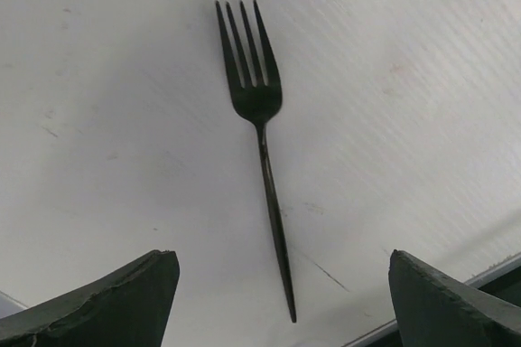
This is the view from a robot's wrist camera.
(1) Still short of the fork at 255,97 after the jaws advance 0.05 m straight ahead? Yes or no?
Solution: yes
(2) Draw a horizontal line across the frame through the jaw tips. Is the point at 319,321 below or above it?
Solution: below
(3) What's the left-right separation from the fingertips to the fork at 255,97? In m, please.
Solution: left: 0.014
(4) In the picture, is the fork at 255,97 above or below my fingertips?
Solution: above
